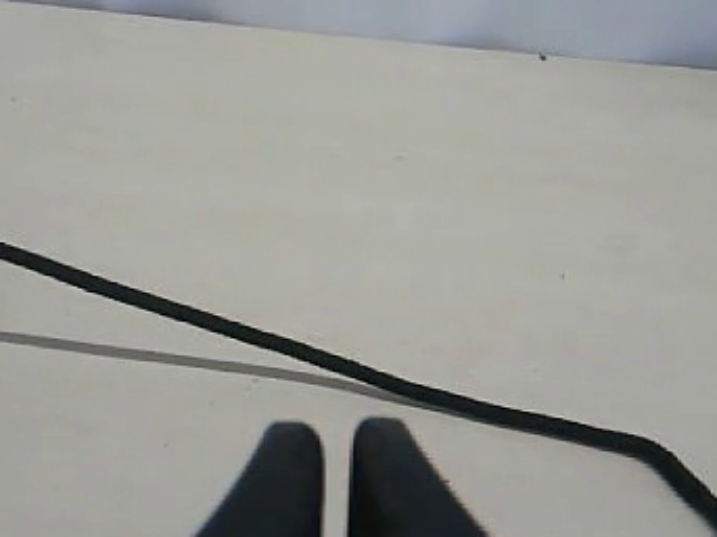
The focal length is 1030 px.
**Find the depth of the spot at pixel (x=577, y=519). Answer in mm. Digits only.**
366

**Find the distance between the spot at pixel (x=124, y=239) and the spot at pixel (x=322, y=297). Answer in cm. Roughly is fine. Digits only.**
10

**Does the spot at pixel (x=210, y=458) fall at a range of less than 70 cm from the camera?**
Yes.

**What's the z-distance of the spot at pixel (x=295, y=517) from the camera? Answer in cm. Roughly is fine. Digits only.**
9

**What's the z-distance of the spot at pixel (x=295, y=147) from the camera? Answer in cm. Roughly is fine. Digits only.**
57

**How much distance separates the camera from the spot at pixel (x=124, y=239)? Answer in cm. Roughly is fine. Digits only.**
48

